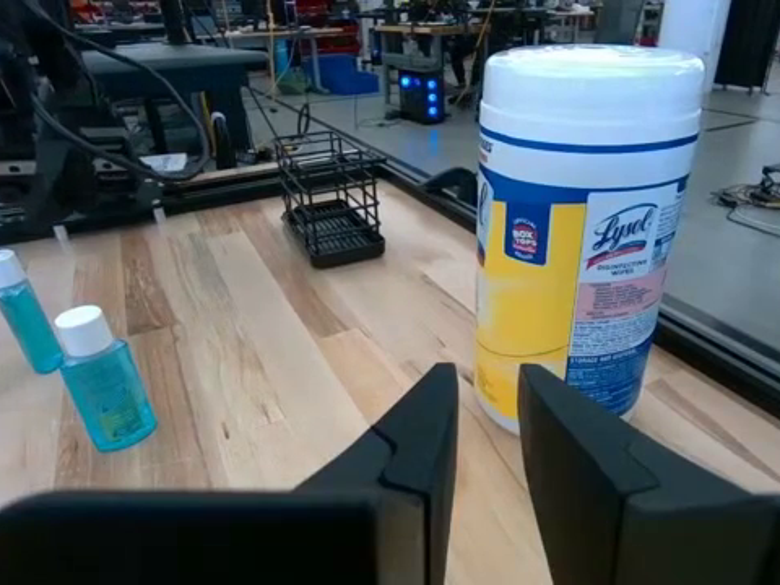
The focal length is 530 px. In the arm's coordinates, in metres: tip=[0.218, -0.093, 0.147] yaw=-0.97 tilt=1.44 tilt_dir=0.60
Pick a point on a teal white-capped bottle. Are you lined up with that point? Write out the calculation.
Teal white-capped bottle: pixel (99, 368)
Where the gripper would land if it went straight down: below the picture
Gap right in the picture: about -0.202 m
Gap up in the picture: about 0.151 m
Picture right, in the arm's axes = (cos(yaw), sin(yaw)) = (cos(-0.97), sin(-0.97)) = (0.565, -0.825)
Picture up, in the arm's axes = (-sin(yaw), cos(yaw)) = (0.825, 0.565)
Move = gap right * picture right + gap up * picture up = -0.202 * (0.565, -0.825) + 0.151 * (0.825, 0.565) = (0.010, 0.252) m
Goal = tip + move = (0.218, -0.093) + (0.010, 0.252) = (0.228, 0.159) m
Length of the move = sqrt(0.010^2 + 0.252^2) = 0.252 m
Lined up (within 0.02 m)? 0.252 >= 0.02, so no
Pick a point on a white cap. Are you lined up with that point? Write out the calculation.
White cap: pixel (85, 333)
Where the gripper would land if it went straight down: below the picture
Gap right in the picture: about -0.204 m
Gap up in the picture: about 0.152 m
Picture right, in the arm's axes = (cos(yaw), sin(yaw)) = (cos(-0.97), sin(-0.97)) = (0.565, -0.825)
Picture up, in the arm's axes = (-sin(yaw), cos(yaw)) = (0.825, 0.565)
Move = gap right * picture right + gap up * picture up = -0.204 * (0.565, -0.825) + 0.152 * (0.825, 0.565) = (0.010, 0.254) m
Goal = tip + move = (0.218, -0.093) + (0.010, 0.254) = (0.228, 0.161) m
Length of the move = sqrt(0.010^2 + 0.254^2) = 0.254 m
Lined up (within 0.02 m)? 0.254 >= 0.02, so no
